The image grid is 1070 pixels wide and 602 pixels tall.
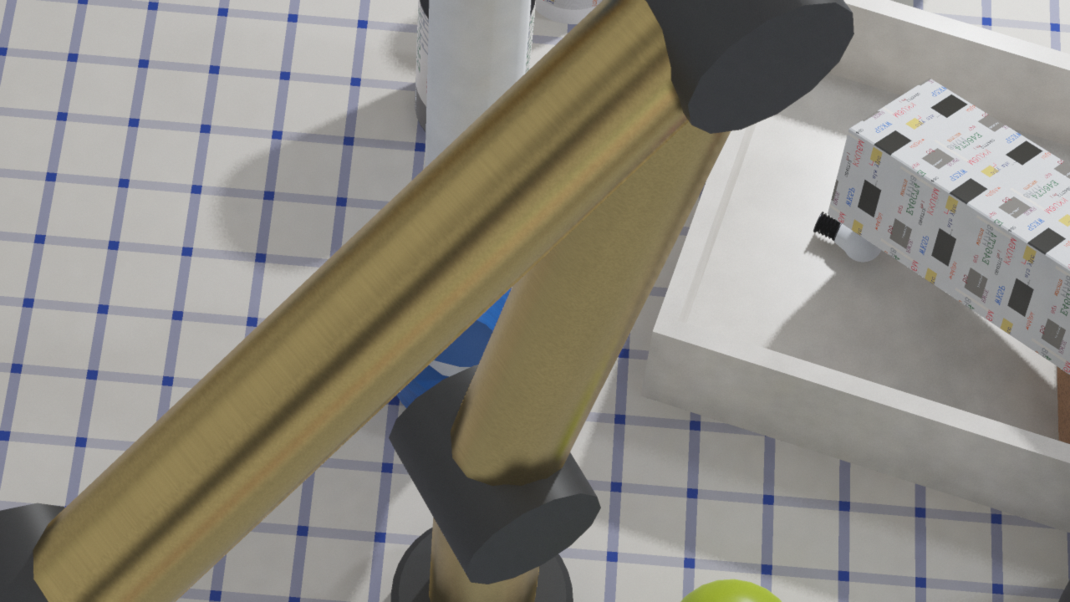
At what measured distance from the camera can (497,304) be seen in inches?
57.51

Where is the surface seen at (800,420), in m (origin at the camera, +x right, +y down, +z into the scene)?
(0.147, 0.066, 1.535)

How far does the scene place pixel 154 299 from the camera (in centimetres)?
158.4

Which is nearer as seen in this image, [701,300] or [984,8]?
[701,300]

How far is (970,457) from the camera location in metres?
1.509

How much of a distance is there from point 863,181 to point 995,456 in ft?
0.554

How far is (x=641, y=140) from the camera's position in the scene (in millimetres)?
1056

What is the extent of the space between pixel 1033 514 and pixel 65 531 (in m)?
0.652

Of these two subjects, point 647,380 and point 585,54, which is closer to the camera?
point 585,54

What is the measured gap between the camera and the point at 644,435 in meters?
1.559

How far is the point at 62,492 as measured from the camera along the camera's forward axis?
1.521m

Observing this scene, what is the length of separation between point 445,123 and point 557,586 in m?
0.287

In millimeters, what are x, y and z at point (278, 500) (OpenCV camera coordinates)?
(-100, 78, 1083)

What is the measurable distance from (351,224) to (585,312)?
44.9cm

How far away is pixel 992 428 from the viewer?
148.8 cm

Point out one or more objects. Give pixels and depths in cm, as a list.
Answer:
- bulb [846,238]: 160.6 cm

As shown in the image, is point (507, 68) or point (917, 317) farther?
point (917, 317)

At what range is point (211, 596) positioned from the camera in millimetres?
1496
